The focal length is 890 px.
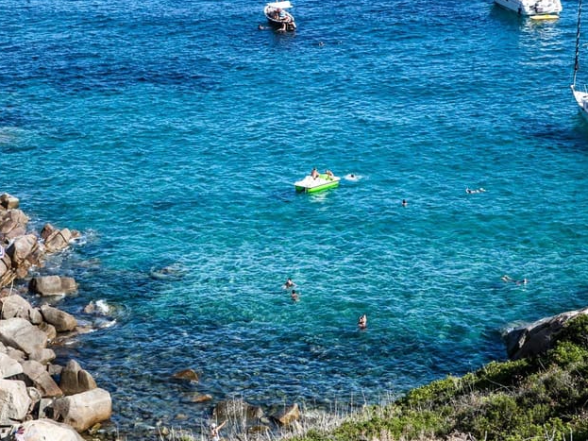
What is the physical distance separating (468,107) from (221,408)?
43947 millimetres

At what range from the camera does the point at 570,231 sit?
58.6 metres

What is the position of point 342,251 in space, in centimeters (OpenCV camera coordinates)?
(306, 198, 5708)

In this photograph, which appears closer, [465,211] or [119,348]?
[119,348]

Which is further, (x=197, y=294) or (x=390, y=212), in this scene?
(x=390, y=212)

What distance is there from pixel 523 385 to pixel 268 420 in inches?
516

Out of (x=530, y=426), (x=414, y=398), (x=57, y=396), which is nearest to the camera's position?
(x=530, y=426)

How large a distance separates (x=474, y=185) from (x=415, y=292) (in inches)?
624

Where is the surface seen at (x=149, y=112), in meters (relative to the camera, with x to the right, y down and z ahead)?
(-12.75, -9.50, 78.23)

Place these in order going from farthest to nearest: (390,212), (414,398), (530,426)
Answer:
1. (390,212)
2. (414,398)
3. (530,426)

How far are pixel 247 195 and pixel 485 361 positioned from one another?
2434 cm

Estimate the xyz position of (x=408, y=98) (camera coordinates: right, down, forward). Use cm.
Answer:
(1012, -1080, 7943)

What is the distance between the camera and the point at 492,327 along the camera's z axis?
48.6m

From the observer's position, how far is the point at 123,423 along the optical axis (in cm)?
4140

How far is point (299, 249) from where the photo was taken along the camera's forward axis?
57.4m

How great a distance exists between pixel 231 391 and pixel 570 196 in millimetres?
31341

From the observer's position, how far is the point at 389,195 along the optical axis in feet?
211

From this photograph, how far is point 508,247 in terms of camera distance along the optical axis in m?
56.9

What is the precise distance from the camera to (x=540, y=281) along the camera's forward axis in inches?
2080

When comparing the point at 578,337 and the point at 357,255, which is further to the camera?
the point at 357,255

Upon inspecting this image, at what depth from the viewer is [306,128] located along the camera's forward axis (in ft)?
245

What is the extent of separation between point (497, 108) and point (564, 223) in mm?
19817

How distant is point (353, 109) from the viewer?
7788 cm
